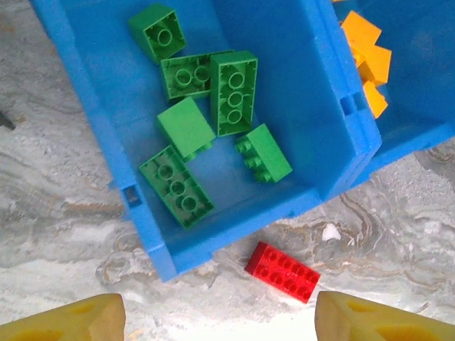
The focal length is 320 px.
**Question:** Which way, and how far, should the hand shift sideways to be centered on the green lego located at <156, 32>? Measure in centimeters. Tell me briefly.
**Answer:** Roughly 5.0cm to the left.

**Question:** Along the approach axis only, how far from the fingertips to the green brick located at <263, 157>? Measure in centimeters. Tell me briefly.
**Answer:** Around 18.6cm to go.

**Question:** My fingers vs the blue bin located at <311, 103>: how far apart, left to right? Measure in centimeters. Tell me briefly.
**Answer:** Best guess: 6.4cm to the right.

**Question:** How far ahead of your fingertips is the green lego located at <156, 32>, counting only the way the gripper faces? Measure in centimeters. Tell me briefly.
**Answer:** Still 21.7cm.

**Question:** How far should the hand move laterally to line up with the green brick located at <263, 157>? Measure in centimeters. Tell me briefly.
**Answer:** 3.8cm to the right, more or less.

**Question:** Going 23cm along the direction the fingers point: short of the blue bin located at <311, 103> still?
**Answer:** no

